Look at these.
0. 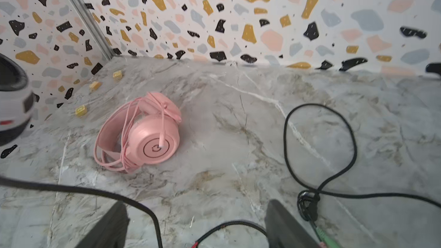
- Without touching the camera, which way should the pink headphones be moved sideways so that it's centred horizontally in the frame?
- Right
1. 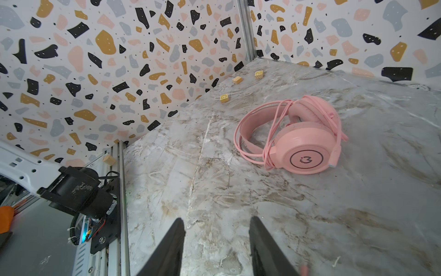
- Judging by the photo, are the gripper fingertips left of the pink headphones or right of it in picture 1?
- Left
